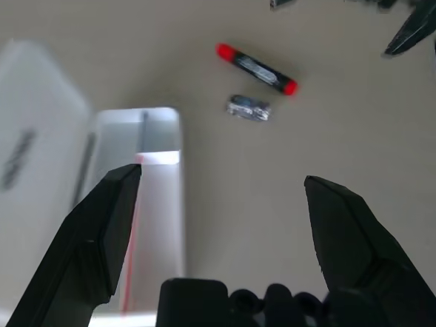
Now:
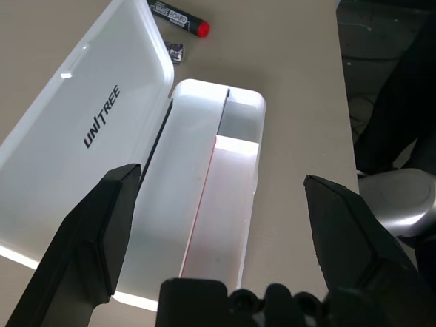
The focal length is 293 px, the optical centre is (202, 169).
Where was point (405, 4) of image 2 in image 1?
out of view
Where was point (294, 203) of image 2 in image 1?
hidden
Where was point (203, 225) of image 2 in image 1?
hidden
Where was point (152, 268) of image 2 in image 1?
out of view
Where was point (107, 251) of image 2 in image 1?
on the gripper
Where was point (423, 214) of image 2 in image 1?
out of view
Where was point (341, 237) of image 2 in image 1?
on the gripper
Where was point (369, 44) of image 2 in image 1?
out of view
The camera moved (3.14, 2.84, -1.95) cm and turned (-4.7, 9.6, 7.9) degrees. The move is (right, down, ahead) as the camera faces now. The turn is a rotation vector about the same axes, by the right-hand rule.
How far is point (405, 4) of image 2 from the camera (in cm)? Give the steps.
In image 1: out of view, so can't triangulate
Estimated depth ~ 161.4 cm
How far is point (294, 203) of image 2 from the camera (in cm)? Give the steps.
In image 1: hidden, so can't triangulate
Estimated depth ~ 22.4 cm
